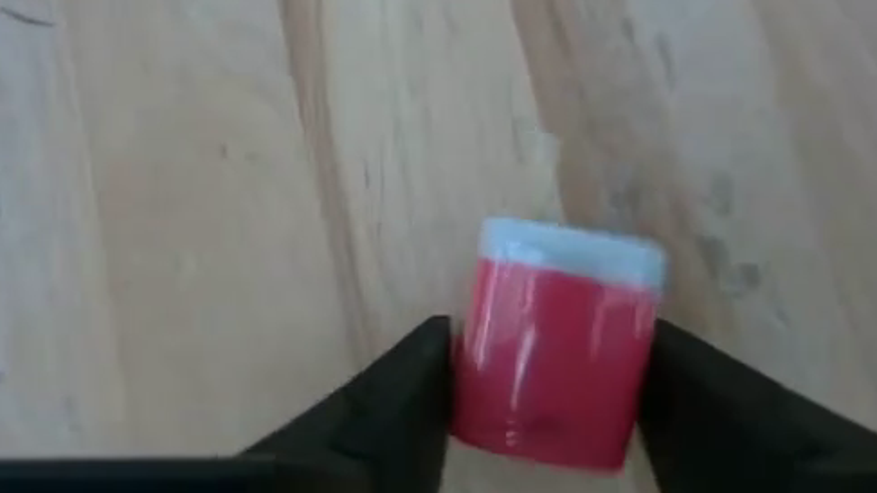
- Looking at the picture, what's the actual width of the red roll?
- Approx. 26 millimeters
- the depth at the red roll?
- Approx. 80 millimeters
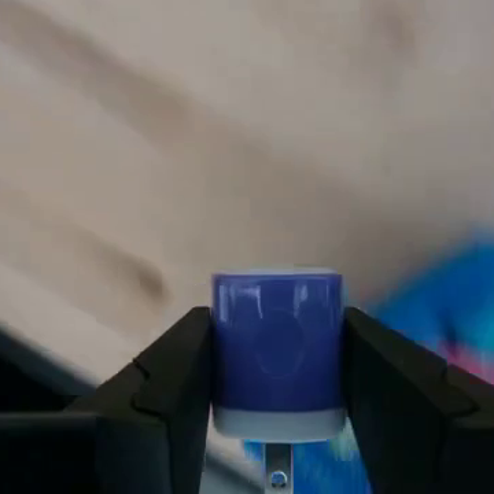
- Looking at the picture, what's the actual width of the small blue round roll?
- Approx. 25 millimeters
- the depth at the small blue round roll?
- Approx. 86 millimeters
